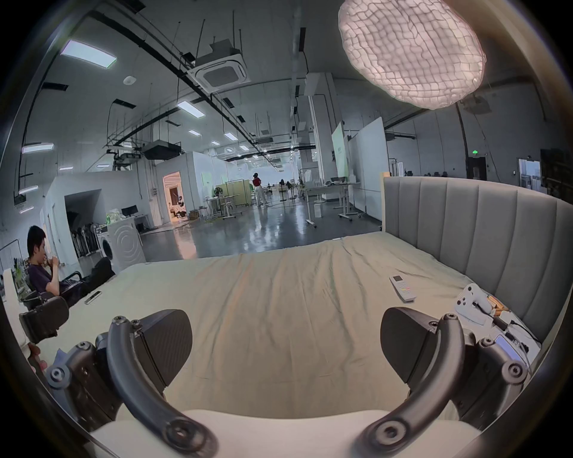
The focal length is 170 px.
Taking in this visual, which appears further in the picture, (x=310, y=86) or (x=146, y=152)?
(x=146, y=152)

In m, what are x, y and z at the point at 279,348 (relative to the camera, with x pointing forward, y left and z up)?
(0.351, 0.019, -0.293)

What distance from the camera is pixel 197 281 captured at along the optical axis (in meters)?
0.720

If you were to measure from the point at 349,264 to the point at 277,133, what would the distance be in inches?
306.82

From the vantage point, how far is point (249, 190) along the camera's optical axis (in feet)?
21.978

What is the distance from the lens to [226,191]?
6596mm

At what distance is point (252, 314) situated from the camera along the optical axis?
486 millimetres

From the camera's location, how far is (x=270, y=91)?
16.825 feet

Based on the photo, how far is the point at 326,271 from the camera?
681 millimetres

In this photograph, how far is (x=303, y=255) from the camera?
0.865 meters

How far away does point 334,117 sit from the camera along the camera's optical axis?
500.0 centimetres

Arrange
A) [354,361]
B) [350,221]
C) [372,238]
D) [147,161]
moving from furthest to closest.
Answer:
[147,161], [350,221], [372,238], [354,361]

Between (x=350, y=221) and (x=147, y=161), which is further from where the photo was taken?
(x=147, y=161)

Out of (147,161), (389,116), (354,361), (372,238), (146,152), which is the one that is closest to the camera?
(354,361)

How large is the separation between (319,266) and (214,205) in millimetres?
6398

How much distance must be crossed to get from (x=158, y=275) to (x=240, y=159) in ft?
22.837

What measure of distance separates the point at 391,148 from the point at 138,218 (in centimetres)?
1194.7

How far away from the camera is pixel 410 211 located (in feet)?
2.317

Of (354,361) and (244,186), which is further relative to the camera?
(244,186)

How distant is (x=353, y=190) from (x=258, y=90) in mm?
5226

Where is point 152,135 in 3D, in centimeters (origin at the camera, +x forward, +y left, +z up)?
(492.9, 567.5, 397.8)

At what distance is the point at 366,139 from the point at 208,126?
254.34 inches

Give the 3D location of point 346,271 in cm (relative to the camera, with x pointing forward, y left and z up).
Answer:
(64.8, -24.4, -17.1)
